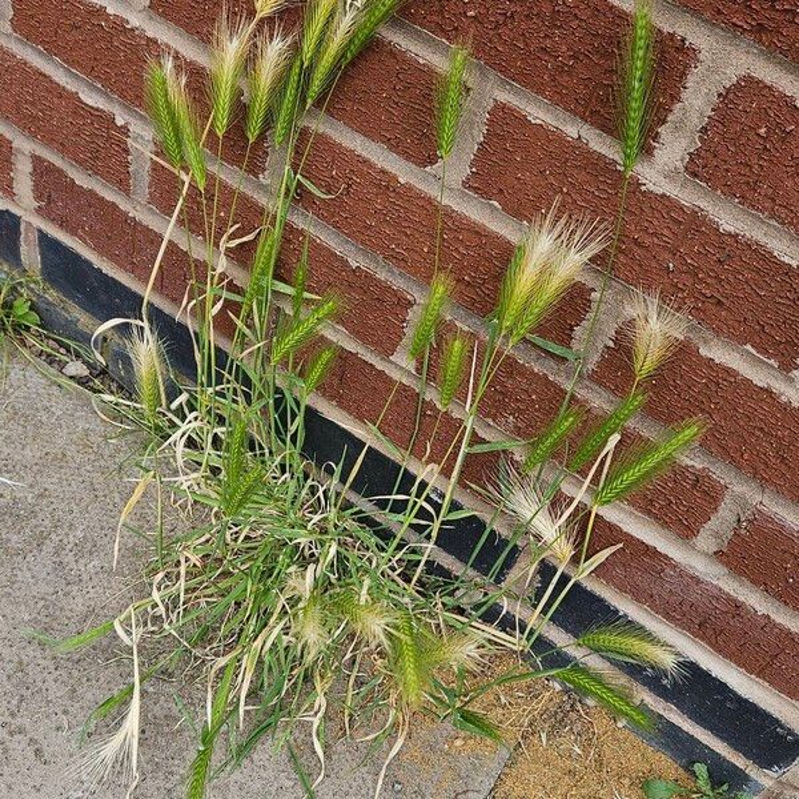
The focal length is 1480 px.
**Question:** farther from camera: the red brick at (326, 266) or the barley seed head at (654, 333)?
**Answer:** the red brick

